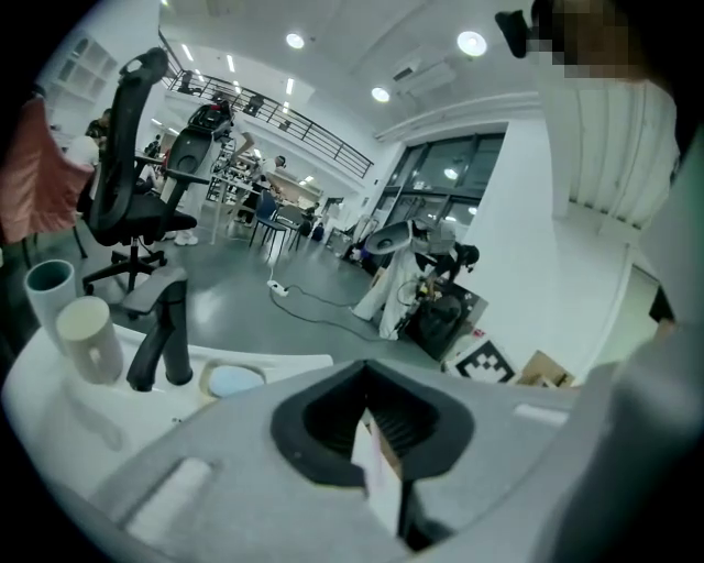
far object point (350, 185) vs point (399, 301) ... Point (350, 185).
far object point (498, 289) vs point (333, 219) ... Point (333, 219).
far object point (213, 233) vs point (375, 139) ... Point (375, 139).
camera-to-point (290, 156) distance ... 4.40 m.
3D distance between point (375, 139) and point (333, 219) ... 3.43 m.
point (399, 301) to point (498, 289) dist ... 1.53 m.
Distance (point (213, 233), point (350, 185)) ... 4.91 m.
